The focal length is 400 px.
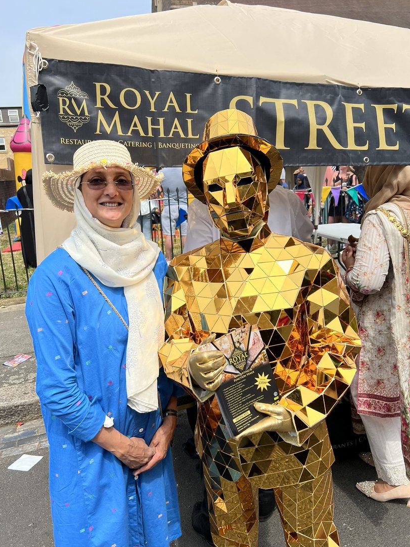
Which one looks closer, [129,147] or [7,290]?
[129,147]

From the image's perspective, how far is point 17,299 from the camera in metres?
6.74

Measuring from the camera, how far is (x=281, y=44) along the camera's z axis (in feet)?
6.56

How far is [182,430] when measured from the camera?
137 inches

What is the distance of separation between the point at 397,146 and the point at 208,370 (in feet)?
5.35

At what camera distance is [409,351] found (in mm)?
2375

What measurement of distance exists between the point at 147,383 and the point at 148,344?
0.14 metres

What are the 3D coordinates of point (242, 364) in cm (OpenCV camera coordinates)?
(13, 33, 143)

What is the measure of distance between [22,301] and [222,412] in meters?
6.26

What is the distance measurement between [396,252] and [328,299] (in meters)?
1.04

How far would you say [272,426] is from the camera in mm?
1336

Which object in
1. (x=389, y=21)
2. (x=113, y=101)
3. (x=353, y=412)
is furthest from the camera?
(x=389, y=21)

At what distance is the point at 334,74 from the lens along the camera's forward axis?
1.99 meters

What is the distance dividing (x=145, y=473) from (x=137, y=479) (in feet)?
0.14

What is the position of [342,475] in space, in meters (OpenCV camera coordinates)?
(0.98, 1.44, 2.86)

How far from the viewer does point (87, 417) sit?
1.42m

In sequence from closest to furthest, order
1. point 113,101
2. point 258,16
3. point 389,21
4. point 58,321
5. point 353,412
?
point 58,321 → point 113,101 → point 258,16 → point 353,412 → point 389,21

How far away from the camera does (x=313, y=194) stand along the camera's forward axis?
7.34 meters

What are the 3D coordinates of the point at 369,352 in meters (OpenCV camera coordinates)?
(1.03, 0.50, 2.51)

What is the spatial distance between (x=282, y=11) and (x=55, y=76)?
4.59 ft

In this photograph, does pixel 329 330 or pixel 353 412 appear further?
pixel 353 412

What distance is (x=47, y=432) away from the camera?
1.52 meters
